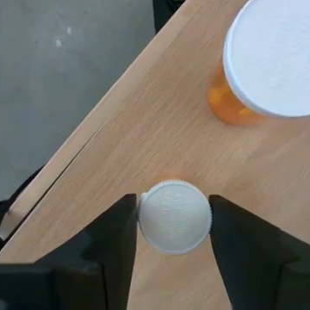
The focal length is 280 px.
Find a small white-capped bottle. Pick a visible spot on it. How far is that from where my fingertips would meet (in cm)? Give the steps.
Where the fingertips would meet: at (173, 206), depth ≈ 11.0 cm
Small white-capped bottle: at (173, 216), depth ≈ 9.8 cm
Forward = object depth - fingertip depth = 9.8 - 11.0 = -1.2 cm
Right of the fingertips ≈ -0.1 cm
Down from the fingertips ≈ 0.2 cm
Total distance = √(forward² + right² + down²) = √((-1.2)² + (-0.1)² + 0.2²) = 1.2 cm
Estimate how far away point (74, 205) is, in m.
0.161
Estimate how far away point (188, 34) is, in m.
0.157
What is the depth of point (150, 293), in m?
0.161
